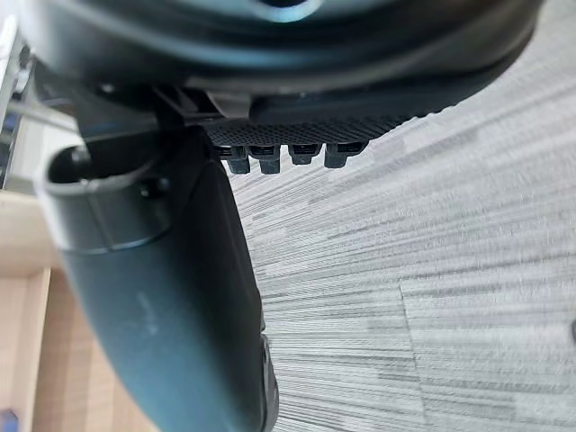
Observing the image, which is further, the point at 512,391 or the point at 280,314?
the point at 280,314

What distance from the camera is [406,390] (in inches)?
22.47

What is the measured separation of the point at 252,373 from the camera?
0.07 meters

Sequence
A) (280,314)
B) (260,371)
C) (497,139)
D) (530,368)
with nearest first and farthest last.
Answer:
(260,371)
(530,368)
(497,139)
(280,314)

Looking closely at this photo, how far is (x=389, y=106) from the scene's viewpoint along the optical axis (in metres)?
0.06

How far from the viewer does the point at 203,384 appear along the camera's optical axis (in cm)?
6.0

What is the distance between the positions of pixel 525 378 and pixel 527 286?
0.16 m

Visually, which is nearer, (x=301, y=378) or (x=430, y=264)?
(x=430, y=264)

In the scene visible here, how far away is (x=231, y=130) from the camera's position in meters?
0.07

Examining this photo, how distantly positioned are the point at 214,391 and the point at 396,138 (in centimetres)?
71.1

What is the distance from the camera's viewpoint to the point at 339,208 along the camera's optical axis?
74.7cm

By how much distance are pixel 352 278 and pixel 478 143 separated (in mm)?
405

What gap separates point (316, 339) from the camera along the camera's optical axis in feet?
2.38

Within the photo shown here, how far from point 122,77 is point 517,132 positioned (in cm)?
67.2

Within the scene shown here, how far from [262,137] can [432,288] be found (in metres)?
0.60

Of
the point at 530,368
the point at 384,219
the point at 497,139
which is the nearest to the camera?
the point at 530,368

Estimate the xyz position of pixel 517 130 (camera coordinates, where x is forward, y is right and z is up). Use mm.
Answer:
(520, 428, 170)

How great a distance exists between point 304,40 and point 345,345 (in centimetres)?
72.7

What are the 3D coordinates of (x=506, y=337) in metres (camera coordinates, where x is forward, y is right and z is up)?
(0.485, 0.381, -0.212)

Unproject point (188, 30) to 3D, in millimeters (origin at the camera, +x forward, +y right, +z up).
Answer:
(41, -16, 28)

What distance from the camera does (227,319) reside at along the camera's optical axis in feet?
0.20

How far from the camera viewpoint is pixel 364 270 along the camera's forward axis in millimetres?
675

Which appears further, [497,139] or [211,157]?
[497,139]
